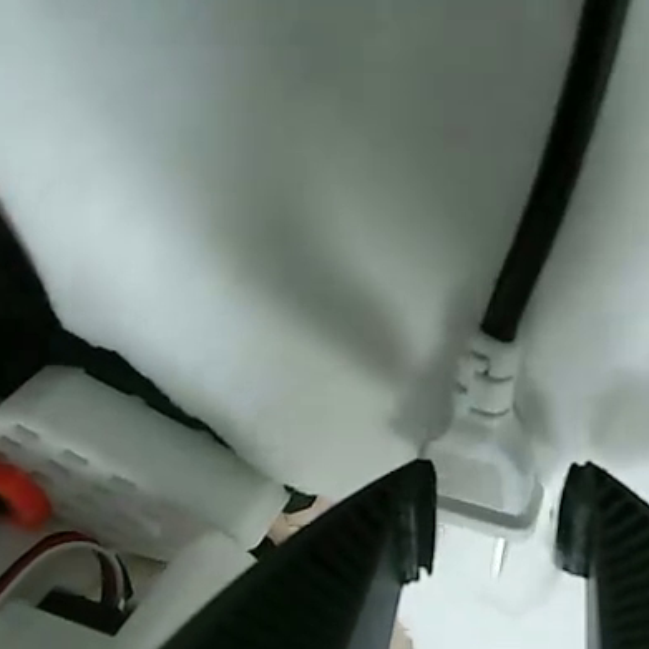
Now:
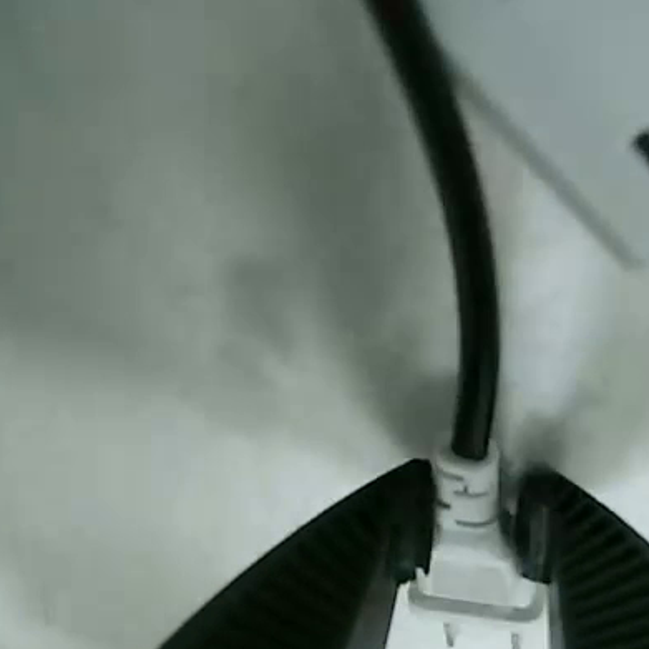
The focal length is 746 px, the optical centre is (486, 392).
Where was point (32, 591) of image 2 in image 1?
[246, 234]
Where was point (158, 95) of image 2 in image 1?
out of view
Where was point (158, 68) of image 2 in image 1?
out of view
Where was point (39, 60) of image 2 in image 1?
out of view
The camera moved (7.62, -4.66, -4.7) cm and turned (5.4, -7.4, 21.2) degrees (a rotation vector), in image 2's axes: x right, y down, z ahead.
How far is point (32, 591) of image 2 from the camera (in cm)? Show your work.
Same point in image 1: (246, 234)
Lens distortion: small
With the camera's turn undone = (246, 234) rotated by (-5.4, 7.4, -21.2) degrees = (322, 384)
Shift in x = 322 − 32 = 290 px
Pixels from centre = 322 − 486 = -164 px
Depth = (focal length × move right − pixels from centre × move ahead) / shift = (746 × 7.62 − (-164) × (-4.7)) / 290 = (5684.52 − 770.8) / 290 = 4913.72 / 290 = 16.9 cm
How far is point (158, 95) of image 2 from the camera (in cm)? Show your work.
Same point in image 1: out of view, so can't triangulate
Depth ≈ 8.8 cm
